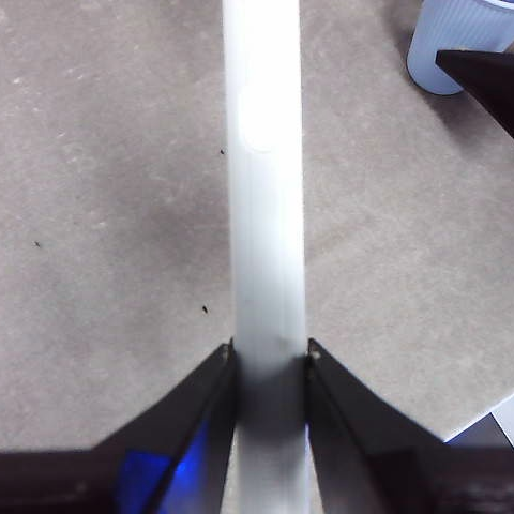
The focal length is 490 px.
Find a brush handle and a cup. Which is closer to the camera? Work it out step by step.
Brush handle: pixel (265, 213), depth ~ 11.4 cm
Cup: pixel (455, 43), depth ~ 34.3 cm
Depths: 11.4 < 34.3
Closer: brush handle
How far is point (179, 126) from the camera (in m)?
0.379
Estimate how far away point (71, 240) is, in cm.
34.5
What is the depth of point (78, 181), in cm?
35.9
